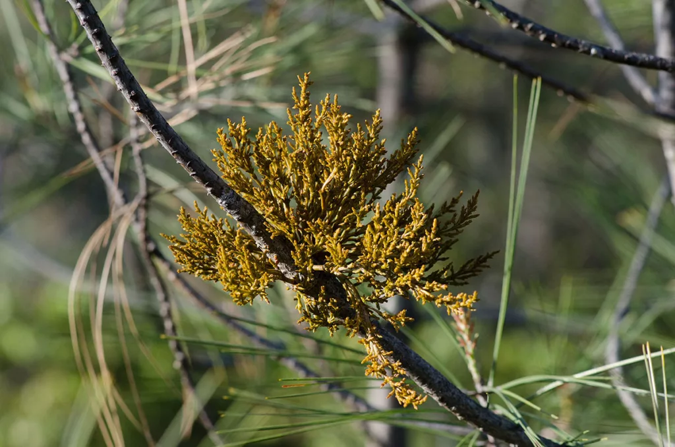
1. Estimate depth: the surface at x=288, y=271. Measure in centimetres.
39.6
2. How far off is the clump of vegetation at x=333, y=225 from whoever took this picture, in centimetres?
39.9
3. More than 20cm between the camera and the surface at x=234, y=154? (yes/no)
Yes.
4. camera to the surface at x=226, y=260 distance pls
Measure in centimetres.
37.5
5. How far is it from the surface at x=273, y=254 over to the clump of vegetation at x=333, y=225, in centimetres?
3.1
